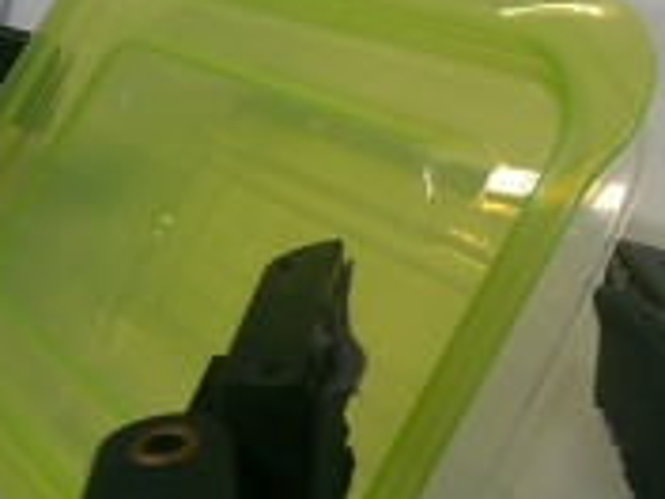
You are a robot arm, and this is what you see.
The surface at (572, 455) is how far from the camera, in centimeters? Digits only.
14.1

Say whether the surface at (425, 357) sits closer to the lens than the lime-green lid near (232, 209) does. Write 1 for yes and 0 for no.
1

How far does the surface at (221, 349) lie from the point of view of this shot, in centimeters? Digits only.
19.0

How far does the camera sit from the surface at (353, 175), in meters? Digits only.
0.185

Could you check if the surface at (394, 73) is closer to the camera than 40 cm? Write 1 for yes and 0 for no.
1

